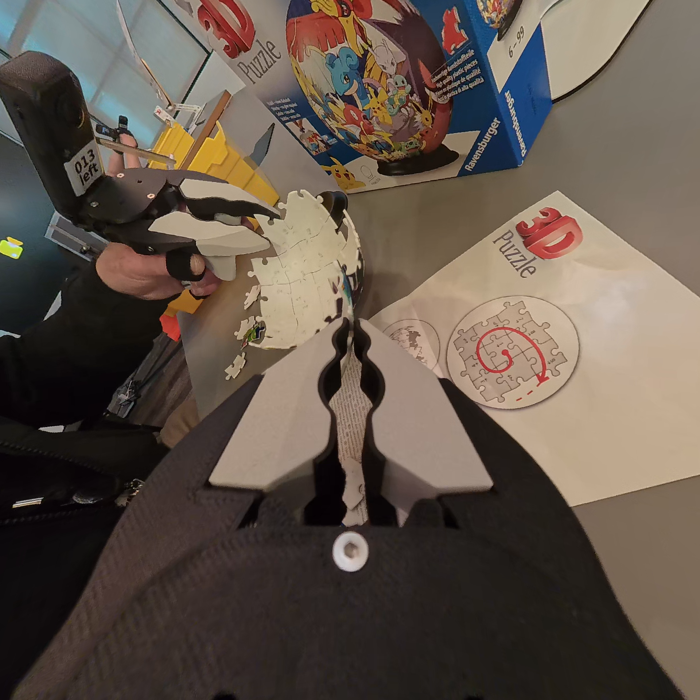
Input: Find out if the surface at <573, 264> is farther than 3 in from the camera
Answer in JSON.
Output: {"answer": true}
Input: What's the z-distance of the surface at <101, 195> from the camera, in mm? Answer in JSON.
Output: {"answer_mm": 247}
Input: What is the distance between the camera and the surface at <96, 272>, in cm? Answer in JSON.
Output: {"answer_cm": 31.4}
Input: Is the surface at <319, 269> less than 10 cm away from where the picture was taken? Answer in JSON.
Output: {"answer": false}
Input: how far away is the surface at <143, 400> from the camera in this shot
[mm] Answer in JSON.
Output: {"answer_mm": 2916}
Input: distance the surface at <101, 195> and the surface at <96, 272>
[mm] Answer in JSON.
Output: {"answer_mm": 103}
